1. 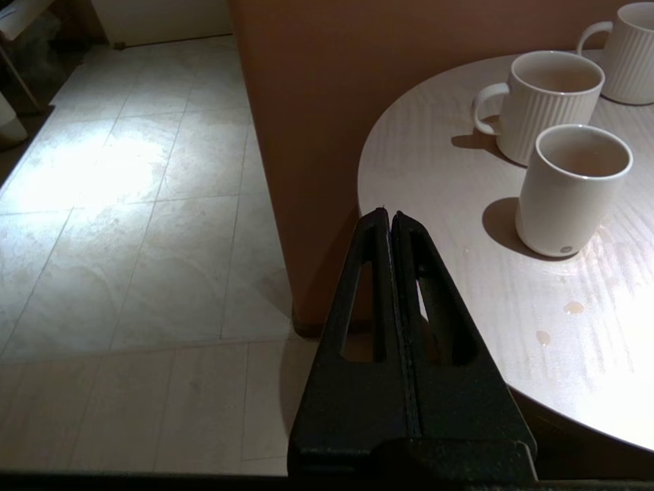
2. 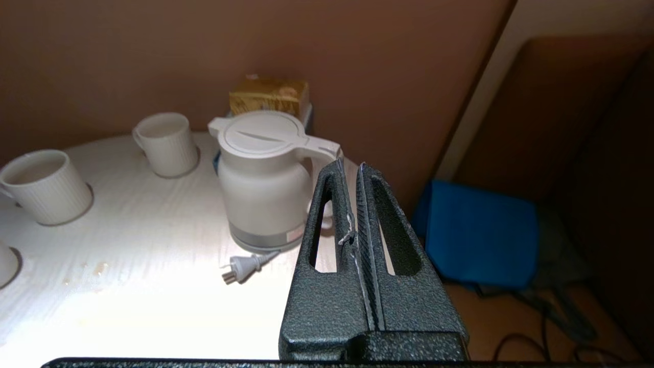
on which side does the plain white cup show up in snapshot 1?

Right.

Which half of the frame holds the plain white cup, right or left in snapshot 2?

Left.

